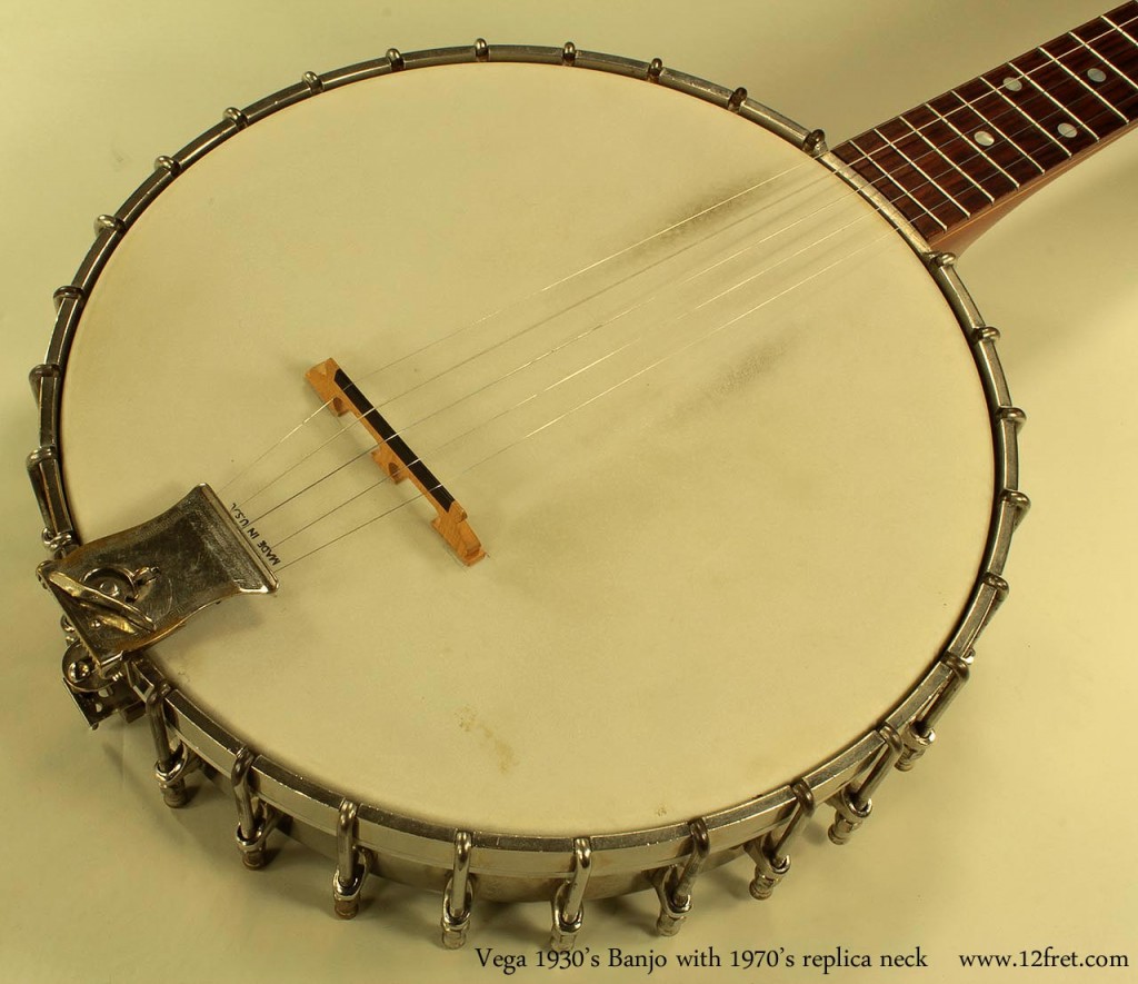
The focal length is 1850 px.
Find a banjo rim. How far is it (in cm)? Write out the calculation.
Position in the image: (492, 847)
Edge pixels: (36, 478), (957, 684)
Span in the image = √((957 - 36)² + (684 - 478)²) = 944 px
True span ≈ 27.0 cm
Depth = focal length · true span / span in the image = 1850 · 27.0 / 944 = 52.9 cm
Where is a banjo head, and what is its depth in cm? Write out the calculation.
Position in the image: (582, 446)
Edge pixels: (63, 301), (986, 616)
Span in the image = √((986 - 63)² + (616 - 301)²) = 975 px
True span ≈ 29.5 cm
Depth = focal length · true span / span in the image = 1850 · 29.5 / 975 = 56.0 cm
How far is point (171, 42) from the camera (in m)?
0.78
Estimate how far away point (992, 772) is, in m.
0.65
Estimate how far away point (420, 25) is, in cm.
79.6
